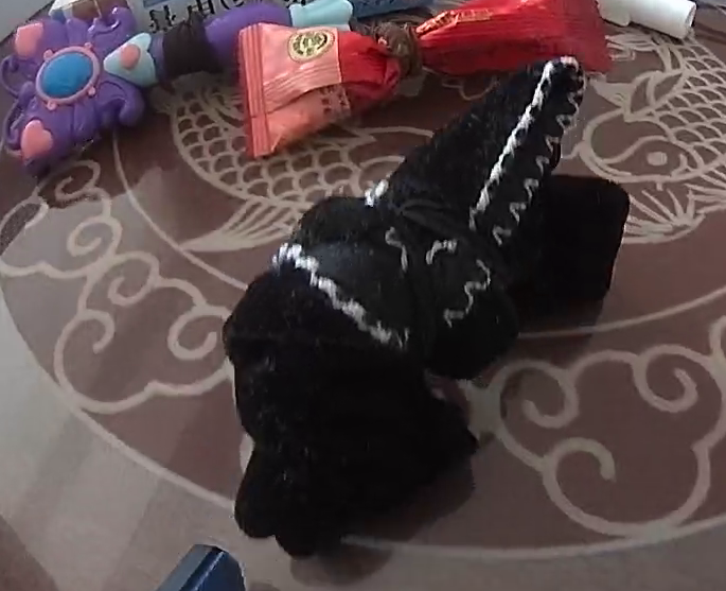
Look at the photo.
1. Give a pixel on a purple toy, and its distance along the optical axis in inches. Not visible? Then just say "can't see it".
(75, 88), 7.7 inches
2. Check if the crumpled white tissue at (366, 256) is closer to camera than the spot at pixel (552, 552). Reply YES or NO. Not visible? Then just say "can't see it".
can't see it
